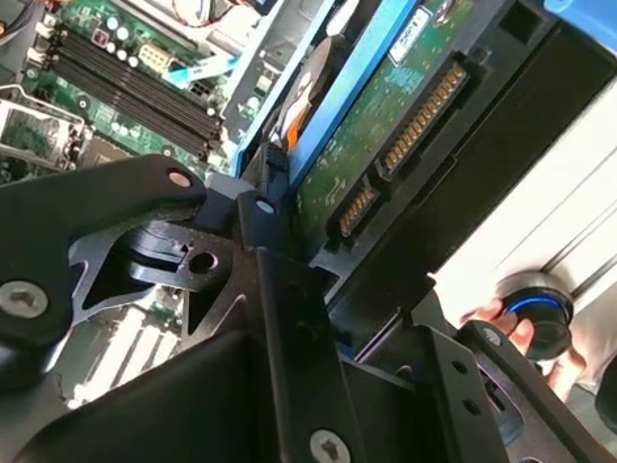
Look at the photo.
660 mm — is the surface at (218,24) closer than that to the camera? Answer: yes
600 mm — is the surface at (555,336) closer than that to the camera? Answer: yes
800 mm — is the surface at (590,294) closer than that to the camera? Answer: yes
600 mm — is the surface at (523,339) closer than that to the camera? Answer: yes
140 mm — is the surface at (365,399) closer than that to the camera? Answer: yes
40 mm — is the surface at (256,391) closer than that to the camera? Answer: no
